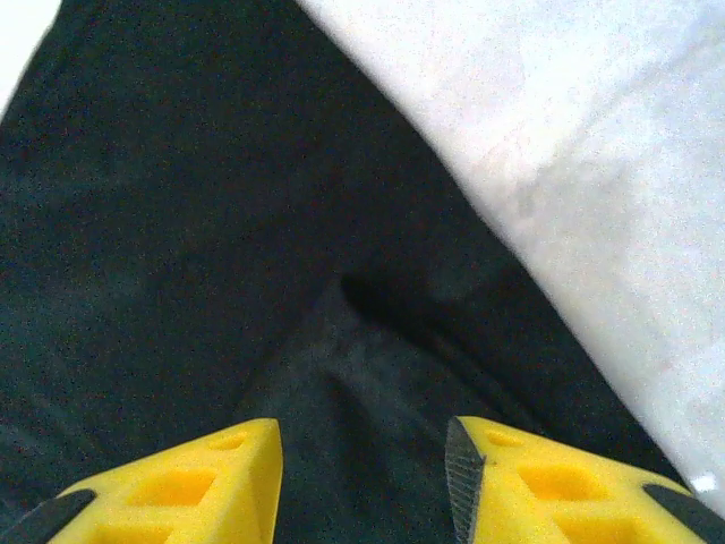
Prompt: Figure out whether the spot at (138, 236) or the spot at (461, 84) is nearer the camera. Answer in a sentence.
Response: That's the spot at (461, 84).

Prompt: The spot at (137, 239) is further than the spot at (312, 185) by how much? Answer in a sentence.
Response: That's about 37 millimetres.

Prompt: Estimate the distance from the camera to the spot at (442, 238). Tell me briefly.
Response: Looks like 139 millimetres.

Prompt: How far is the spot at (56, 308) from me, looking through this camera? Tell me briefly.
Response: Close to 221 millimetres.

